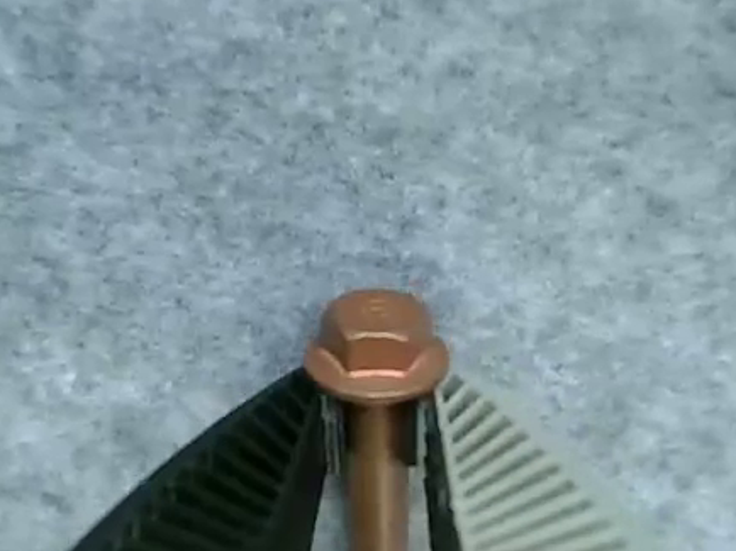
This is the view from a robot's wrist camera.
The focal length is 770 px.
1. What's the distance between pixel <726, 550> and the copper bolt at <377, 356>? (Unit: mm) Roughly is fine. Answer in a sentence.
The copper bolt at <377, 356> lies at a distance from pixel <726, 550> of about 69 millimeters.
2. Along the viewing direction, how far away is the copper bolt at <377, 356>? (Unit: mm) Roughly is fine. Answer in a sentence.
The copper bolt at <377, 356> has a depth from the camera of 100 millimeters.
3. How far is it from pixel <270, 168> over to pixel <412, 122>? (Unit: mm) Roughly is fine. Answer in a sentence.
The Euclidean distance from pixel <270, 168> to pixel <412, 122> measures 20 millimeters.
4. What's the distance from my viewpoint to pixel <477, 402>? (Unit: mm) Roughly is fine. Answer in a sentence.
The range from the camera to pixel <477, 402> is 105 millimeters.
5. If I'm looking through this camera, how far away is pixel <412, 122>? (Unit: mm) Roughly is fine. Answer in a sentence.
The z-distance from the camera to pixel <412, 122> is 100 millimeters.
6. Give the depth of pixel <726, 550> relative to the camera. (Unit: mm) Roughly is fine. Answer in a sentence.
The estimated depth of pixel <726, 550> from the camera is 123 millimeters.
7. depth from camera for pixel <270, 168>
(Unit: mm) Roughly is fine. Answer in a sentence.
Pixel <270, 168> sits 104 millimeters from the camera.
